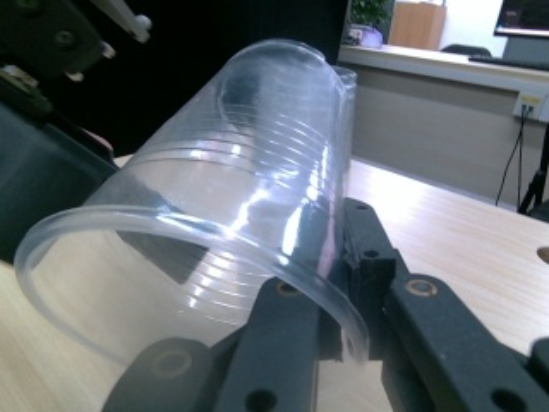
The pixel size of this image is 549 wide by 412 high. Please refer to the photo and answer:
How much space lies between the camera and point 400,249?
377 mm

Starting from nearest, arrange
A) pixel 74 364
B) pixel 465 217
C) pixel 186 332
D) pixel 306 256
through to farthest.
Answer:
pixel 306 256 < pixel 186 332 < pixel 74 364 < pixel 465 217

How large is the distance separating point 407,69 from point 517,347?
4.725 feet

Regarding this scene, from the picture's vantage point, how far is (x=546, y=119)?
120.3 cm

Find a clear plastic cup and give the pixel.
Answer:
(220,198)

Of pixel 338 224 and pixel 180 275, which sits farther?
pixel 180 275

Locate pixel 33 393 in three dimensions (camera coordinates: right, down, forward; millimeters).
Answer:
(-142, 111, 229)

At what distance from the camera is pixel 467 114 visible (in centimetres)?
137.1

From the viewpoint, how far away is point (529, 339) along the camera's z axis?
273mm

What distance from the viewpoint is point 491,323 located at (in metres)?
0.29

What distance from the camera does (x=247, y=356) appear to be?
55 millimetres

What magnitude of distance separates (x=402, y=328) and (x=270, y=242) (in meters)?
0.03

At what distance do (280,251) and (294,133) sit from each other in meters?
0.05

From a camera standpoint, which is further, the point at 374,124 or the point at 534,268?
the point at 374,124

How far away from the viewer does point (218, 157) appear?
8.9 cm

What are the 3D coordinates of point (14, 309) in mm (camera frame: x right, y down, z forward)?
(-193, 77, 289)

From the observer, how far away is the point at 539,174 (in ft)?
3.23

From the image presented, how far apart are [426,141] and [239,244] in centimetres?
161.0
